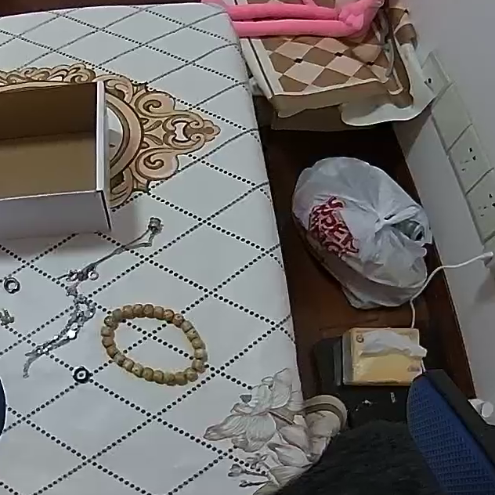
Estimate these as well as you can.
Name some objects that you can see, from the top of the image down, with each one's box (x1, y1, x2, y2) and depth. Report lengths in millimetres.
1. white plastic bag: [293, 157, 431, 309], 745 mm
2. silver charm bracelet: [23, 217, 162, 378], 394 mm

